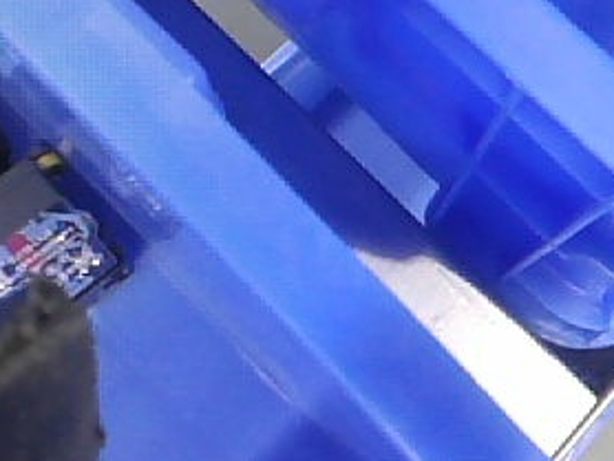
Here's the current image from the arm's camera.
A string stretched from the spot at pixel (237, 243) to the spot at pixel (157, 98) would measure 0.026 m.
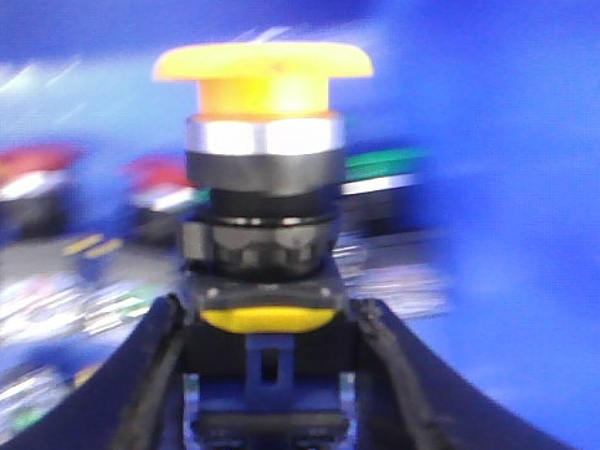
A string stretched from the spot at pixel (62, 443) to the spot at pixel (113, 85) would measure 0.240 m.
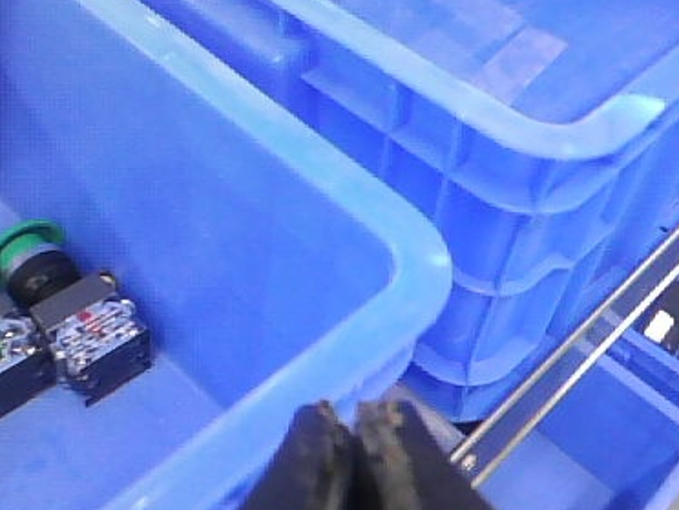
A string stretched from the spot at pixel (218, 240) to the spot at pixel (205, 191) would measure 0.020 m.
